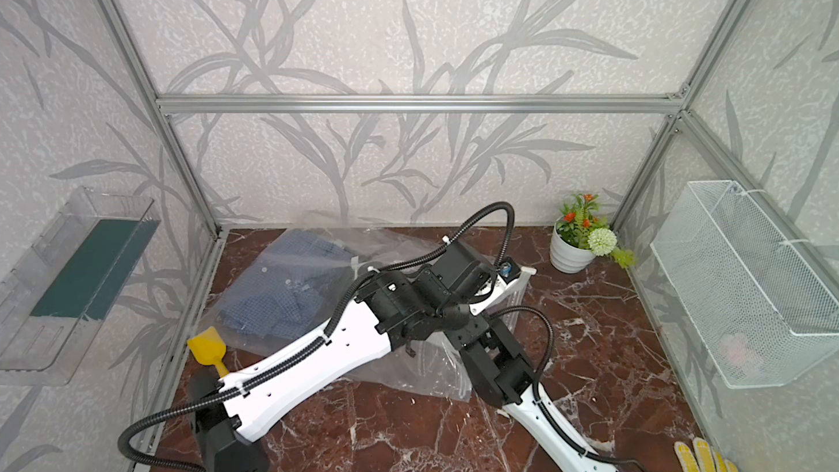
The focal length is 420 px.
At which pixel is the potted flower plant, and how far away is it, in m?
(580, 235), 1.026 m
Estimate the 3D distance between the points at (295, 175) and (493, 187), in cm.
54.4
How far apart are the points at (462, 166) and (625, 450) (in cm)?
74.5
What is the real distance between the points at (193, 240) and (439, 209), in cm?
70.2
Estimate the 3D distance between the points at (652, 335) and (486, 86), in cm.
70.5
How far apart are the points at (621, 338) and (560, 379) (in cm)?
19.5
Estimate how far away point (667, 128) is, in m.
0.998
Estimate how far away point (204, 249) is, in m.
1.236
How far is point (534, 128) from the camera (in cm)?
103.8
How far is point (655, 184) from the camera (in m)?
1.103
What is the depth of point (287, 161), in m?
1.102
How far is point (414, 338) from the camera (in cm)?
49.0
